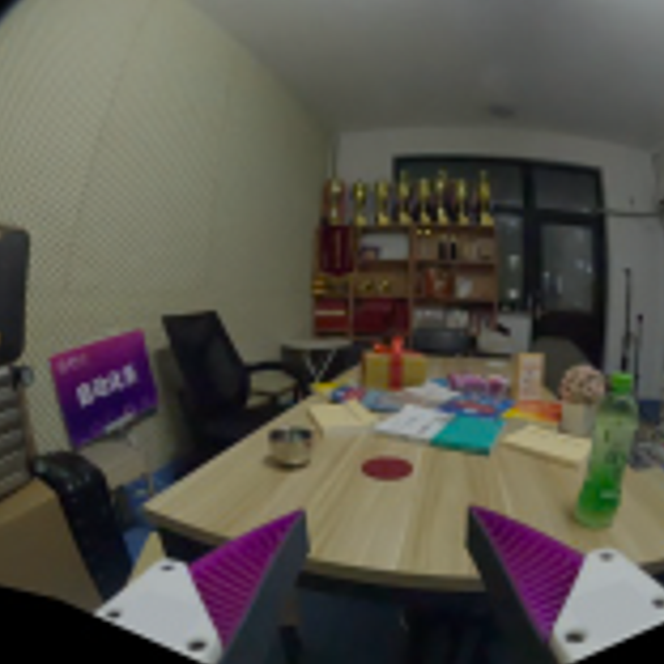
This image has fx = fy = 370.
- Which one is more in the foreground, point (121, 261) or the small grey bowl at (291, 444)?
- Measured from the camera, the closer of point (121, 261) and the small grey bowl at (291, 444) is the small grey bowl at (291, 444).
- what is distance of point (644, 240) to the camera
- Point (644, 240) appears at a camera distance of 2.86 m.
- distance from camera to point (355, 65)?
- The estimated depth of point (355, 65) from the camera is 2.42 m.
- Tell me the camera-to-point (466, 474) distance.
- Measured from the camera, point (466, 474) is 0.58 m away.
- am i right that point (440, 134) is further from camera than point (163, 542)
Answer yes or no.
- Yes.
